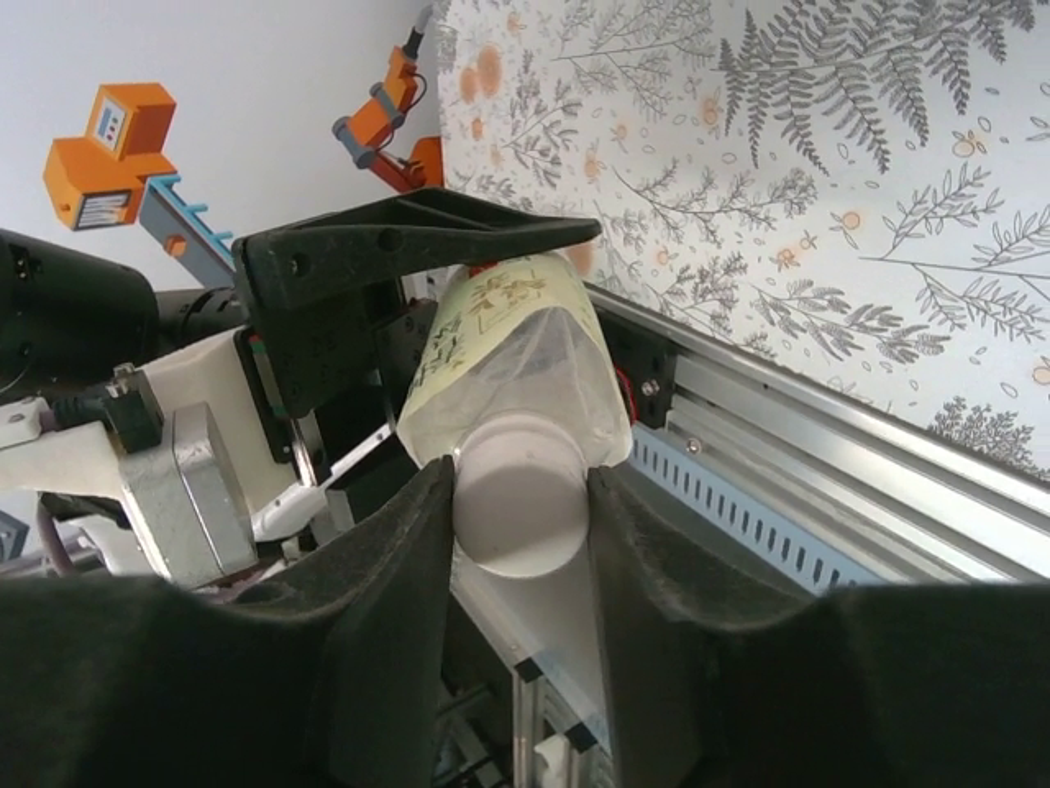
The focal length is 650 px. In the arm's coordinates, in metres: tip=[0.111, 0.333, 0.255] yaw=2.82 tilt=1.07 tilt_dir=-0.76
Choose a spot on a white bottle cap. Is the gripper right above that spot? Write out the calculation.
White bottle cap: pixel (522, 501)
Spot straight below the gripper: (1028, 298)
Offset right in the picture ~ 0.014 m (measured in the arm's xy plane; from this camera angle, the point appears left of the landing spot)
Offset up in the picture ~ 0.003 m
Picture right, in the arm's axes = (cos(yaw), sin(yaw)) = (cos(2.82), sin(2.82)) = (-0.949, 0.316)
Picture up, in the arm's axes = (-sin(yaw), cos(yaw)) = (-0.316, -0.949)
Move = offset right * picture right + offset up * picture up = 0.014 * (-0.949, 0.316) + 0.003 * (-0.316, -0.949) = (-0.014, 0.002) m
New position = tip + move = (0.111, 0.333) + (-0.014, 0.002) = (0.097, 0.335) m
Distance to move = sqrt((-0.014)**2 + 0.002**2) = 0.014 m
Lined up (within 0.02 m)? 0.014 < 0.02, so yes
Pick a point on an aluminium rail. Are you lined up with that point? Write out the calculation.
Aluminium rail: pixel (821, 444)
Spot straight below the gripper: (1028, 298)
Offset right in the picture ~ -0.071 m
Offset up in the picture ~ -0.108 m
Picture right, in the arm's axes = (cos(yaw), sin(yaw)) = (cos(2.82), sin(2.82)) = (-0.949, 0.316)
Picture up, in the arm's axes = (-sin(yaw), cos(yaw)) = (-0.316, -0.949)
Move = offset right * picture right + offset up * picture up = -0.071 * (-0.949, 0.316) + (-0.108) * (-0.316, -0.949) = (0.102, 0.080) m
New position = tip + move = (0.111, 0.333) + (0.102, 0.080) = (0.213, 0.413) m
Distance to move = sqrt(0.102**2 + 0.080**2) = 0.130 m
Lined up (within 0.02 m)? 0.130 >= 0.02, so no
